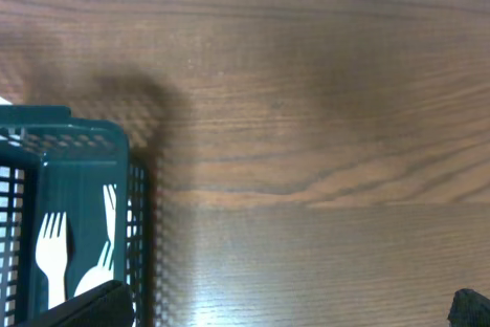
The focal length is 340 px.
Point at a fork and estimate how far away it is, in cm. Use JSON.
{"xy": [50, 246], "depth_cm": 30.0}
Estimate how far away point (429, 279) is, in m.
0.325
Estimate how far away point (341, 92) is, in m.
0.338
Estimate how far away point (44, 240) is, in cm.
30.0
